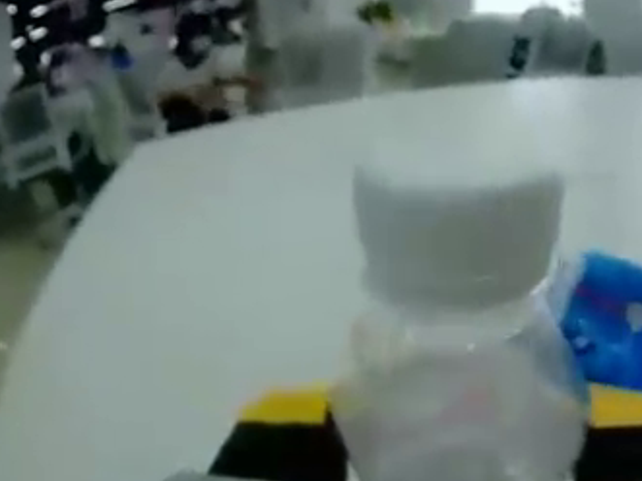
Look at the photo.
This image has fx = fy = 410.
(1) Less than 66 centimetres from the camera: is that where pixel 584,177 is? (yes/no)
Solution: Yes
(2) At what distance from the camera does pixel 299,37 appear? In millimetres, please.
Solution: ~2297 millimetres
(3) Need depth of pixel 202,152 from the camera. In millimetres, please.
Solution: ~717 millimetres
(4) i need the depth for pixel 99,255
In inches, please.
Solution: ~17.3 inches
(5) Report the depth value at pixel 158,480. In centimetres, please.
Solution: ~19.7 centimetres
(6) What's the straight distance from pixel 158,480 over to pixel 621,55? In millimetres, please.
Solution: ~1662 millimetres
